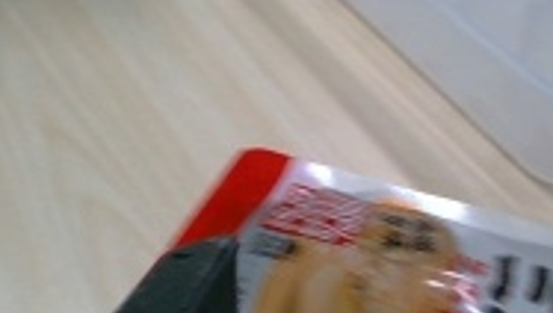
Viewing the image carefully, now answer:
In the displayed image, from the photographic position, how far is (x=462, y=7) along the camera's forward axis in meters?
0.248

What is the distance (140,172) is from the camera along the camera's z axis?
0.770ft

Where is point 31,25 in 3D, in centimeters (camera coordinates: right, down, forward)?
(-10.4, -5.5, 30.0)

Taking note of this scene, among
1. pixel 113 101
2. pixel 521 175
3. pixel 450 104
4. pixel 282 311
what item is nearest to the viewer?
pixel 282 311

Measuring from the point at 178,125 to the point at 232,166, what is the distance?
0.135ft

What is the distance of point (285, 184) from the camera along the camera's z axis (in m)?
0.204

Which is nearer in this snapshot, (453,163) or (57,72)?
(453,163)

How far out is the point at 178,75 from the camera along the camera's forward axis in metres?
0.261

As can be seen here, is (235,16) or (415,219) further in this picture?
(235,16)

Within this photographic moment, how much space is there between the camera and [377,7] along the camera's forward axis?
227 millimetres

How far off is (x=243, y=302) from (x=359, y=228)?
0.126 ft

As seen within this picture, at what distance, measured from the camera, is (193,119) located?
0.802 feet

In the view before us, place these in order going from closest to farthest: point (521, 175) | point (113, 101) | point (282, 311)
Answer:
point (282, 311), point (521, 175), point (113, 101)

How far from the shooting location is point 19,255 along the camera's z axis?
22.5 cm

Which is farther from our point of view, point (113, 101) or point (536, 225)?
point (113, 101)

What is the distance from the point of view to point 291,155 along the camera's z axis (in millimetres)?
224

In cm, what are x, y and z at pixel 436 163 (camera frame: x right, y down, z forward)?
(5.3, 0.2, 20.8)

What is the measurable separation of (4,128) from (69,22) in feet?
0.193

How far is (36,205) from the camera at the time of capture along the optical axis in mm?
237

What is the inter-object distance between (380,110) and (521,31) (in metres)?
0.062

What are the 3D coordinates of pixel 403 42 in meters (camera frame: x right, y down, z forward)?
(0.045, -0.039, 0.225)

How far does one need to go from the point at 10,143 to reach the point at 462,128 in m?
0.169

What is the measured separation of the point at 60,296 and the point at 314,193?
0.290 ft
